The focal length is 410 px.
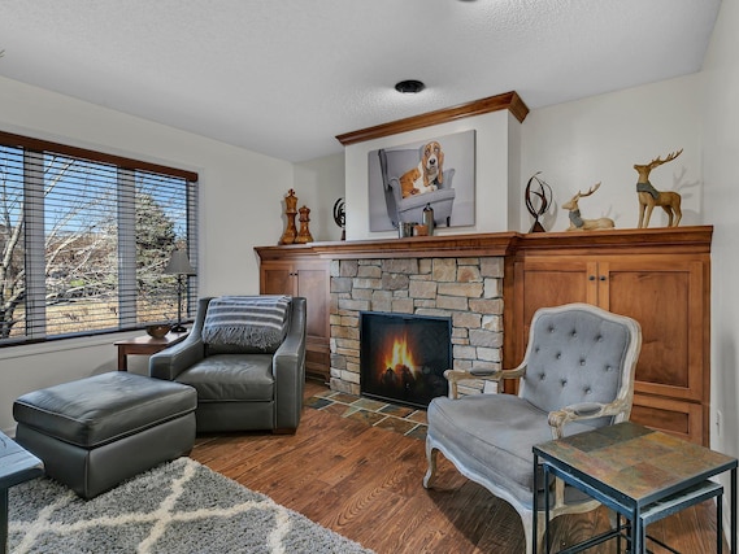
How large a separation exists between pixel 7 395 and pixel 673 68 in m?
4.85

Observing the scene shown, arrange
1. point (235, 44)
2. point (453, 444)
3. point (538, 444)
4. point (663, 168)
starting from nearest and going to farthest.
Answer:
point (538, 444)
point (453, 444)
point (235, 44)
point (663, 168)

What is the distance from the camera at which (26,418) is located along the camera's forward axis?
2.21 meters

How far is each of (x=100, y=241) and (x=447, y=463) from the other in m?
3.10

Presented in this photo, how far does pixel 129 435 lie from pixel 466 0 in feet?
8.94

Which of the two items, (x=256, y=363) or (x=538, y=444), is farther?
(x=256, y=363)

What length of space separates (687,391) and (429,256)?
186 cm

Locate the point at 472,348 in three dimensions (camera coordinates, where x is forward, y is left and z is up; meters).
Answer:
(3.16, -0.78, -0.55)

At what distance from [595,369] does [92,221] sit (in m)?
3.63

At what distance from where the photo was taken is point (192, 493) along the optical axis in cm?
208

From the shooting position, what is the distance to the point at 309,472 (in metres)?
2.34

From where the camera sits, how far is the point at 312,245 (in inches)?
156

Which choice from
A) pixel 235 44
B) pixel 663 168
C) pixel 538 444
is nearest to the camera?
pixel 538 444

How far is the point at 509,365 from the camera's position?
3.10 m

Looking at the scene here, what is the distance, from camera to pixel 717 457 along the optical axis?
52.7 inches

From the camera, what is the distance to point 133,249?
3.53m

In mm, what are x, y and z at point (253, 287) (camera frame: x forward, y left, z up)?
(4565, 1271, -115)

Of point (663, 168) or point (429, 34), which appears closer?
point (429, 34)

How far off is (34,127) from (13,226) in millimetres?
706

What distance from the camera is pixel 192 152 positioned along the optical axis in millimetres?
3927

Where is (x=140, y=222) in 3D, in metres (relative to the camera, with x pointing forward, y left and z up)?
(3.61, 1.99, 0.47)

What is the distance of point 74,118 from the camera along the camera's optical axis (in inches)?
122

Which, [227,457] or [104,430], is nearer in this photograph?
[104,430]
